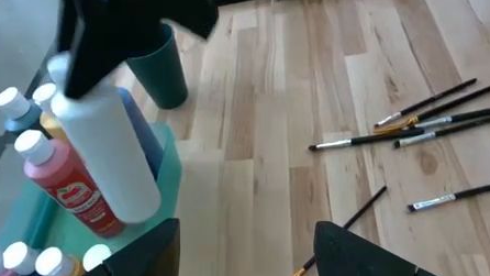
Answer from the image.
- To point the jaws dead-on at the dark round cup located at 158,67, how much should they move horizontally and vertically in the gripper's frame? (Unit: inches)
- Left 3.6 inches, then up 1.4 inches
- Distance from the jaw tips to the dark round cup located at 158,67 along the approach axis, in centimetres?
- 40.7 centimetres
